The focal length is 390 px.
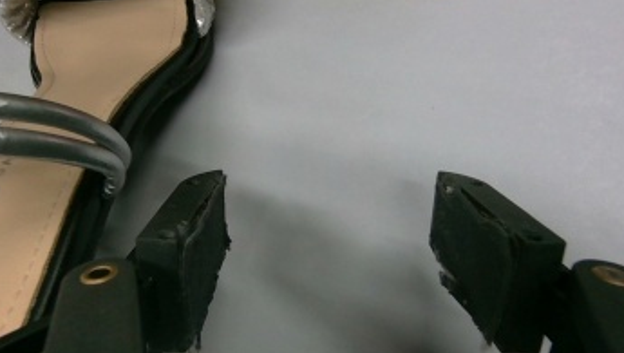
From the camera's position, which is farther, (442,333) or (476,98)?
(476,98)

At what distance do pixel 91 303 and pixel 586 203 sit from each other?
0.432 feet

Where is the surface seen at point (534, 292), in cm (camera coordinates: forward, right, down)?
(6.9, 3.8, 2.0)

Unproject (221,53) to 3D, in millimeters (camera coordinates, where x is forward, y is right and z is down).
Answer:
(174, -41, -55)

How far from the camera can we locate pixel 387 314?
112 millimetres

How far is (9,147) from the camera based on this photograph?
0.07 metres

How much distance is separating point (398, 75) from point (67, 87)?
0.406ft

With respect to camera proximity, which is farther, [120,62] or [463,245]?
[120,62]

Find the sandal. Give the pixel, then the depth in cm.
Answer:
(93, 73), 14.5 cm

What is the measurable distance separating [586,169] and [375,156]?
6.5 cm

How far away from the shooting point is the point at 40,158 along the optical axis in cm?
7.7

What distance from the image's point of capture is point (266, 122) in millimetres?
151

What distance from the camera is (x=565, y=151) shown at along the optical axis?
0.426 ft

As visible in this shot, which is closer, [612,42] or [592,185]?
[592,185]

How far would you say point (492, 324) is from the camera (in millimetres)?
73

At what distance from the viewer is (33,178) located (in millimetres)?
95

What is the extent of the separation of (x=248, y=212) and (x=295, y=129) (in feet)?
0.12

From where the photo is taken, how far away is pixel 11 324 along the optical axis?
0.245 feet
